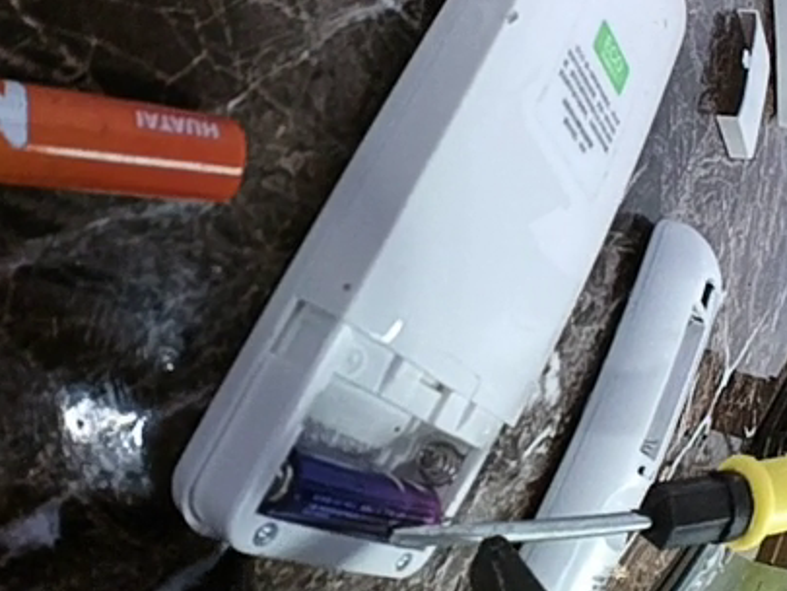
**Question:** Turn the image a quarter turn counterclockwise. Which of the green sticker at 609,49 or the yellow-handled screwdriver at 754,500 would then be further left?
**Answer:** the green sticker

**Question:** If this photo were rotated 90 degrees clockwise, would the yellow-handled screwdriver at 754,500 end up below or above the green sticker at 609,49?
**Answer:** below

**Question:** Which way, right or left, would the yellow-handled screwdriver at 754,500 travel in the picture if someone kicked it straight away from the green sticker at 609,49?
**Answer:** right

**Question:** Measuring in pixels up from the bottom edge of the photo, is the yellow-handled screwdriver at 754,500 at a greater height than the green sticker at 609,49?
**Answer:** no

